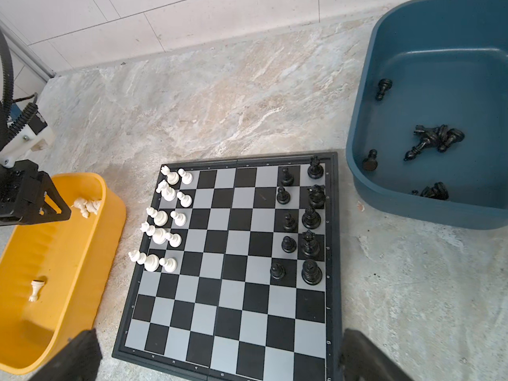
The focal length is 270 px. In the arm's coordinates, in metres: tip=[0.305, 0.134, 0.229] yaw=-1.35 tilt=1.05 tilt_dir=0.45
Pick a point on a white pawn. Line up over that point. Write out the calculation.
White pawn: pixel (161, 216)
Going straight down, the gripper lands at: (292, 356)
Offset right in the image ~ -0.151 m
Offset up in the image ~ 0.156 m
Image right, in the arm's axes = (cos(yaw), sin(yaw)) = (cos(-1.35), sin(-1.35)) = (0.219, -0.976)
Image up, in the arm's axes = (-sin(yaw), cos(yaw)) = (0.976, 0.219)
Move = offset right * image right + offset up * image up = -0.151 * (0.219, -0.976) + 0.156 * (0.976, 0.219) = (0.119, 0.182) m
Goal = tip + move = (0.305, 0.134) + (0.119, 0.182) = (0.424, 0.316) m
Distance to move = sqrt(0.119**2 + 0.182**2) = 0.217 m
Lined up before moving (within 0.02 m)? 0.217 >= 0.02, so no
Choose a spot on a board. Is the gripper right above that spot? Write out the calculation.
Board: pixel (227, 327)
Going straight down, the gripper lands at: (292, 356)
Offset right in the image ~ -0.063 m
Offset up in the image ~ 0.025 m
Image right, in the arm's axes = (cos(yaw), sin(yaw)) = (cos(-1.35), sin(-1.35)) = (0.219, -0.976)
Image up, in the arm's axes = (-sin(yaw), cos(yaw)) = (0.976, 0.219)
Move = offset right * image right + offset up * image up = -0.063 * (0.219, -0.976) + 0.025 * (0.976, 0.219) = (0.011, 0.067) m
Goal = tip + move = (0.305, 0.134) + (0.011, 0.067) = (0.316, 0.201) m
Distance to move = sqrt(0.011**2 + 0.067**2) = 0.068 m
Lined up (within 0.02 m)? 0.068 >= 0.02, so no
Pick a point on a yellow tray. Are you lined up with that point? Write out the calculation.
Yellow tray: pixel (63, 253)
Going straight down, the gripper lands at: (292, 356)
Offset right in the image ~ -0.354 m
Offset up in the image ~ 0.145 m
Image right, in the arm's axes = (cos(yaw), sin(yaw)) = (cos(-1.35), sin(-1.35)) = (0.219, -0.976)
Image up, in the arm's axes = (-sin(yaw), cos(yaw)) = (0.976, 0.219)
Move = offset right * image right + offset up * image up = -0.354 * (0.219, -0.976) + 0.145 * (0.976, 0.219) = (0.064, 0.377) m
Goal = tip + move = (0.305, 0.134) + (0.064, 0.377) = (0.369, 0.511) m
Distance to move = sqrt(0.064**2 + 0.377**2) = 0.382 m
Lined up (within 0.02 m)? 0.382 >= 0.02, so no
